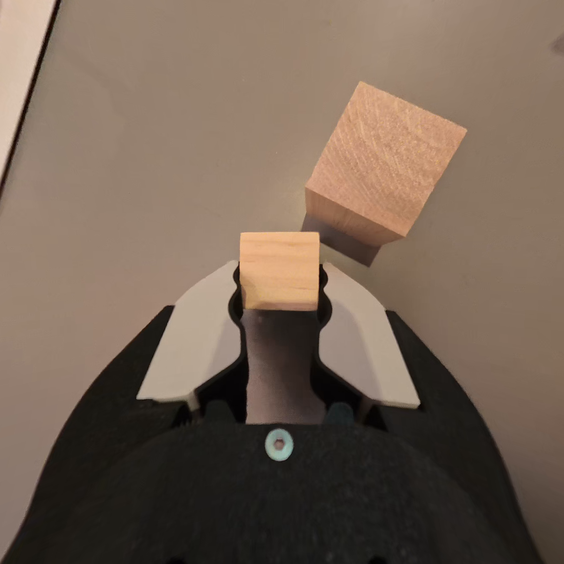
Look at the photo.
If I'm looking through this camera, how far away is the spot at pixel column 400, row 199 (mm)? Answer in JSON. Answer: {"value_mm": 104}
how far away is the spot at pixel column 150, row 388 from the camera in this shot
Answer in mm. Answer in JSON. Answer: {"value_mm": 63}
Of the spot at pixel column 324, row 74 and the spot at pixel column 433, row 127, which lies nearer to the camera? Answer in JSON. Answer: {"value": "spot at pixel column 433, row 127"}
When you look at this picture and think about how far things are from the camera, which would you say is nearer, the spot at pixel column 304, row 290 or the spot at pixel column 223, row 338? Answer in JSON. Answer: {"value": "spot at pixel column 223, row 338"}
